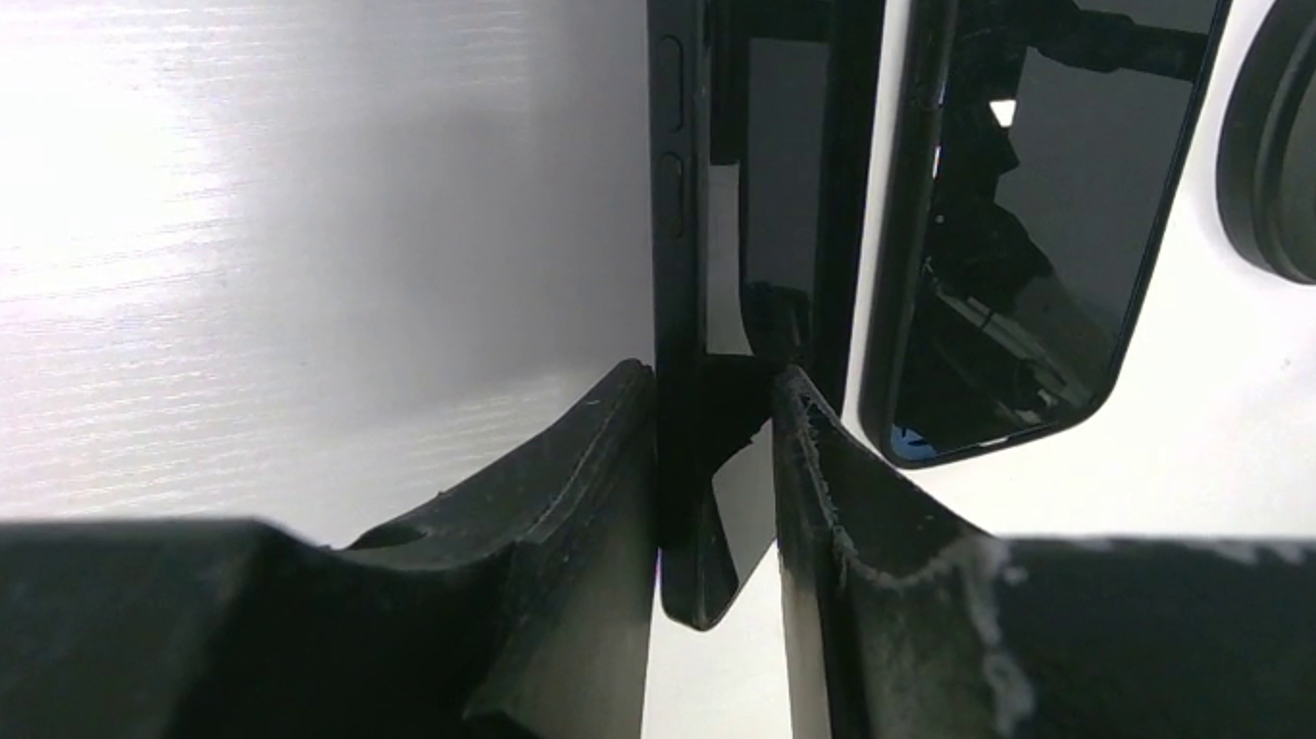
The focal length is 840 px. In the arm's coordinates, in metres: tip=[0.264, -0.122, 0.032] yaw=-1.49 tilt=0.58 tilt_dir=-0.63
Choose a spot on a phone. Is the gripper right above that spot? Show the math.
Phone: pixel (676, 104)
Where the gripper would land: (670, 314)
Error right in the picture ≈ -0.013 m
Error up in the picture ≈ 0.056 m
Picture right, in the arm's axes = (cos(yaw), sin(yaw)) = (cos(-1.49), sin(-1.49)) = (0.081, -0.997)
Picture up, in the arm's axes = (-sin(yaw), cos(yaw)) = (0.997, 0.081)
Move = error right * picture right + error up * picture up = -0.013 * (0.081, -0.997) + 0.056 * (0.997, 0.081) = (0.055, 0.017) m
New position = tip + move = (0.264, -0.122) + (0.055, 0.017) = (0.319, -0.105) m
Length of the move = sqrt(0.055^2 + 0.017^2) = 0.058 m
Lined up (within 0.02 m)? 0.058 >= 0.02, so no
